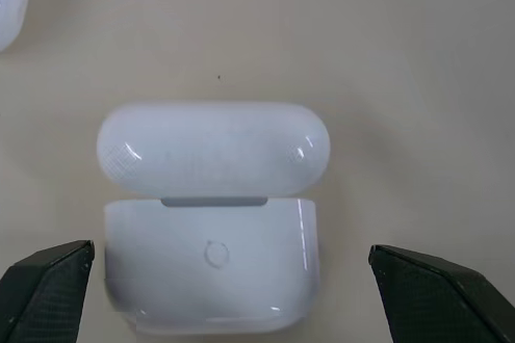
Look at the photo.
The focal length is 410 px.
**Question:** I'm curious how wide the white case @ 208,259 is. Reply in plain English.
**Answer:** A gripper closing on the white case @ 208,259 needs an opening of about 4.8 centimetres.

**Question:** What does the lid @ 162,150 measure across? Reply in plain English.
**Answer:** The physical width of the lid @ 162,150 comes out to 1.9 centimetres.

**Question:** How far do you reckon the white case @ 208,259 is from the lid @ 162,150? Reply in plain English.
**Answer:** In the real scene, the white case @ 208,259 and the lid @ 162,150 are separated by 2.6 centimetres, point to point.

**Question:** How long is the lid @ 162,150 physically? Reply in plain English.
**Answer:** The longest visible dimension of the lid @ 162,150 is 4.7 centimetres.

